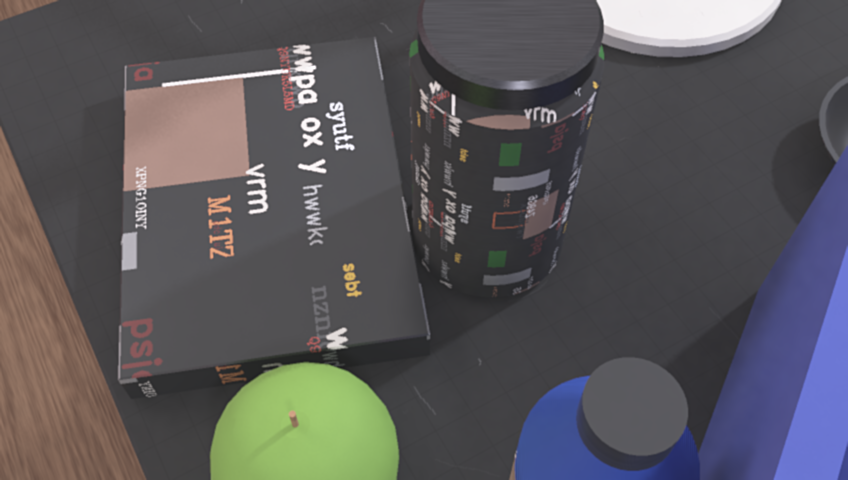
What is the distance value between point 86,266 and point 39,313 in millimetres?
1098

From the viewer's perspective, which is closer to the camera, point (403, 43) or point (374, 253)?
point (374, 253)

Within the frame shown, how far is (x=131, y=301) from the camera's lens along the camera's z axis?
0.42m

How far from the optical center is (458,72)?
32.6 centimetres

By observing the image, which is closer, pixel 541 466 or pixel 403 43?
pixel 541 466

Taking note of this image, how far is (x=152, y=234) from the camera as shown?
1.448ft

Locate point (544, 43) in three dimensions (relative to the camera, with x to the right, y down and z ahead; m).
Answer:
(0.044, -0.071, 0.332)

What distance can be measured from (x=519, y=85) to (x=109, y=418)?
119.7cm

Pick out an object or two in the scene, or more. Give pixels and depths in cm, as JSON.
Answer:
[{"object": "box", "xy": [262, 219], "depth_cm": 44.6}]

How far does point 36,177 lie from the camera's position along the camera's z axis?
488 millimetres

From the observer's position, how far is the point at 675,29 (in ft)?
1.73

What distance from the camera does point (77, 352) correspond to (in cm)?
142.0

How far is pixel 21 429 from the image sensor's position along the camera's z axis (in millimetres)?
1352

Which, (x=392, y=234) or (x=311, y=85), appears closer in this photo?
(x=392, y=234)

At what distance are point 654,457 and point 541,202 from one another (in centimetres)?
14.7

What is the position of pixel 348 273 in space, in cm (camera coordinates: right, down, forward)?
(-3.5, 1.6, 42.9)

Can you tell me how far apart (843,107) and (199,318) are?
355 mm

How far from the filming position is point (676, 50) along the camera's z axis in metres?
0.53
